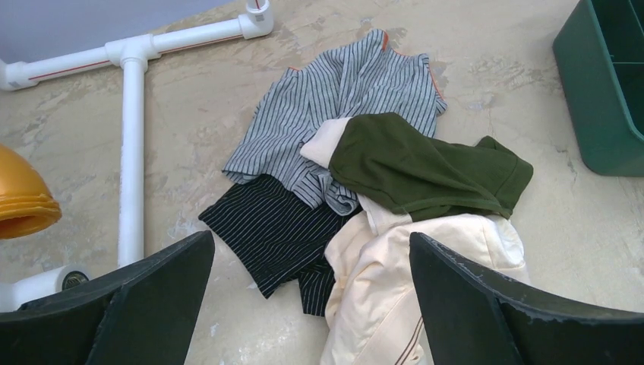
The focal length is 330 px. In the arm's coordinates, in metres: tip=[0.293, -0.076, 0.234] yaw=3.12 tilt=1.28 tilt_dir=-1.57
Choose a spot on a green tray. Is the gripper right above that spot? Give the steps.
Green tray: at (598, 47)
Spot straight below the gripper: (331, 290)
Gap right in the picture ≈ 0.301 m
Gap up in the picture ≈ 0.251 m
Picture right, in the arm's axes = (cos(yaw), sin(yaw)) = (cos(3.12), sin(3.12)) = (-1.000, 0.022)
Picture up, in the arm's axes = (-sin(yaw), cos(yaw)) = (-0.022, -1.000)
Move = gap right × picture right + gap up × picture up = 0.301 × (-1.000, 0.022) + 0.251 × (-0.022, -1.000) = (-0.307, -0.244) m
New position = tip + move = (0.293, -0.076) + (-0.307, -0.244) = (-0.014, -0.320) m
Length of the move = √((-0.307)² + (-0.244)²) = 0.392 m
Lined up (within 0.02 m)? 0.392 ≥ 0.02, so no
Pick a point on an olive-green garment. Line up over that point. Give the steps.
Olive-green garment: at (430, 178)
Spot straight below the gripper: (331, 290)
Gap right in the picture ≈ 0.098 m
Gap up in the picture ≈ 0.099 m
Picture right, in the arm's axes = (cos(yaw), sin(yaw)) = (cos(3.12), sin(3.12)) = (-1.000, 0.022)
Picture up, in the arm's axes = (-sin(yaw), cos(yaw)) = (-0.022, -1.000)
Move = gap right × picture right + gap up × picture up = 0.098 × (-1.000, 0.022) + 0.099 × (-0.022, -1.000) = (-0.100, -0.097) m
New position = tip + move = (0.293, -0.076) + (-0.100, -0.097) = (0.193, -0.173) m
Length of the move = √((-0.100)² + (-0.097)²) = 0.139 m
Lined up before moving (within 0.02 m)? 0.139 ≥ 0.02, so no
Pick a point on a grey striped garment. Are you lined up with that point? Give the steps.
Grey striped garment: at (361, 79)
Spot straight below the gripper: (331, 290)
Gap right in the picture ≈ 0.039 m
Gap up in the picture ≈ 0.261 m
Picture right, in the arm's axes = (cos(yaw), sin(yaw)) = (cos(3.12), sin(3.12)) = (-1.000, 0.022)
Picture up, in the arm's axes = (-sin(yaw), cos(yaw)) = (-0.022, -1.000)
Move = gap right × picture right + gap up × picture up = 0.039 × (-1.000, 0.022) + 0.261 × (-0.022, -1.000) = (-0.045, -0.260) m
New position = tip + move = (0.293, -0.076) + (-0.045, -0.260) = (0.248, -0.336) m
Length of the move = √((-0.045)² + (-0.260)²) = 0.264 m
Lined up (within 0.02 m)? 0.264 ≥ 0.02, so no
